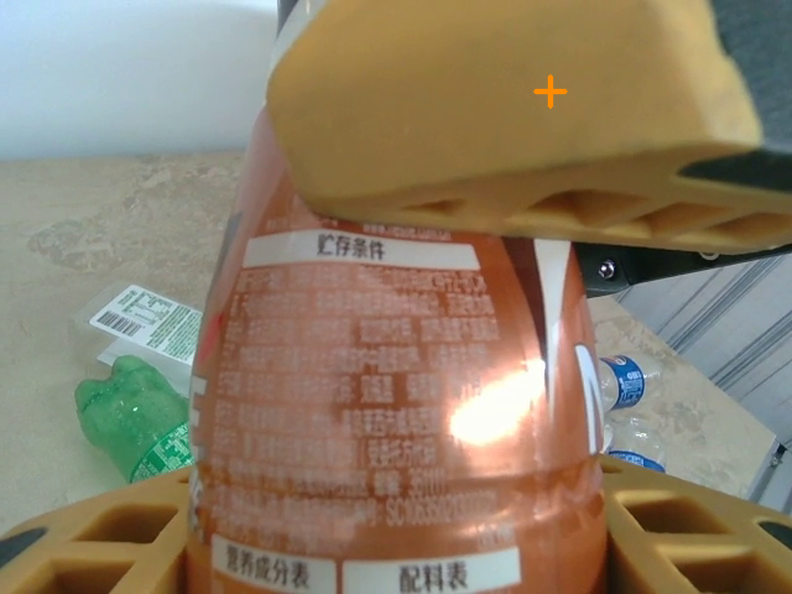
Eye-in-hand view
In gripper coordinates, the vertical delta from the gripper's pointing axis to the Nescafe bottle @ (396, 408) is 39 millimeters up.
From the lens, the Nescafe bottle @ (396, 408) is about 51 millimeters away.
